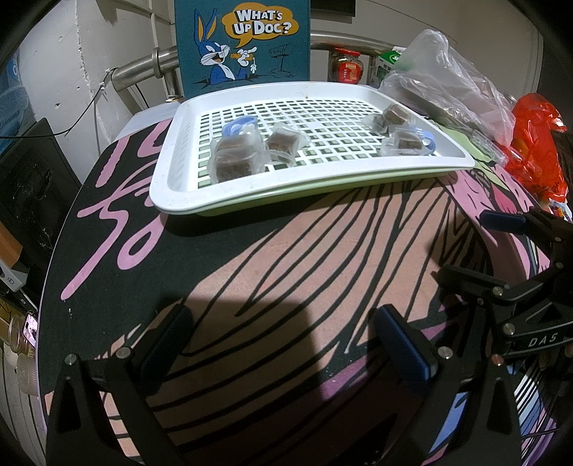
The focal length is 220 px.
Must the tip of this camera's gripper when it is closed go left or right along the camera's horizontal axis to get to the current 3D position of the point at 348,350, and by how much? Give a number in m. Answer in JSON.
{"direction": "right", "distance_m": 0.034}

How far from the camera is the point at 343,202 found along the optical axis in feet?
0.543

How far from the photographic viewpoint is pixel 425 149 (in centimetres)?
16.6

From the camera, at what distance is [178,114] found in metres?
0.215

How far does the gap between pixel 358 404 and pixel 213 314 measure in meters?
0.092

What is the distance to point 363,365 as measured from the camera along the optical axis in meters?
0.096

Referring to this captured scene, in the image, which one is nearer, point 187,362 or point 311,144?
point 187,362

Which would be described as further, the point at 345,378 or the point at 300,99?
the point at 300,99

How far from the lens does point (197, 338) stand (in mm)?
105

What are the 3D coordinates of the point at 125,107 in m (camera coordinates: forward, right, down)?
(0.363, -0.394, -0.335)

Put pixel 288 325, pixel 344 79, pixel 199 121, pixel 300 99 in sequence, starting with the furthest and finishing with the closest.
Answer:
pixel 344 79
pixel 300 99
pixel 199 121
pixel 288 325

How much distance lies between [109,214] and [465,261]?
31.8 cm

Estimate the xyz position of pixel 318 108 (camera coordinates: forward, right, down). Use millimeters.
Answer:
(265, 49, -187)

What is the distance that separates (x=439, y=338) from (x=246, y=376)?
113mm

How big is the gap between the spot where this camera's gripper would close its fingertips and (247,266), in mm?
30

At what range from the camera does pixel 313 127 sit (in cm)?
22.4

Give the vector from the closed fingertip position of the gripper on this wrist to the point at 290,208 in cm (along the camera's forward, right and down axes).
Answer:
(3.1, 0.5, -6.0)

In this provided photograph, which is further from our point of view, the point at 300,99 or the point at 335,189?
the point at 300,99

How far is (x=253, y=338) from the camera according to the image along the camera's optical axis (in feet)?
0.350

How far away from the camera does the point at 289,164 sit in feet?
0.573

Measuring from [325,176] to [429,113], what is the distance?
395mm

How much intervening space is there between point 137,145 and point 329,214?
11.26 inches

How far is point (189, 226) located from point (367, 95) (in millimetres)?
355

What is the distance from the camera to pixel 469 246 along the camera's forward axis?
139 millimetres

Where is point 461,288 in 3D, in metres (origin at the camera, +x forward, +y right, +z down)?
(0.100, 0.109, 0.028)

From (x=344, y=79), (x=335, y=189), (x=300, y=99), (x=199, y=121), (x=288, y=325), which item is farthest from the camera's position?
(x=344, y=79)

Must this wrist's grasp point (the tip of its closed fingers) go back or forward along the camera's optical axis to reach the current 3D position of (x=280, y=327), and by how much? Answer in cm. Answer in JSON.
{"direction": "back", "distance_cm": 2.0}
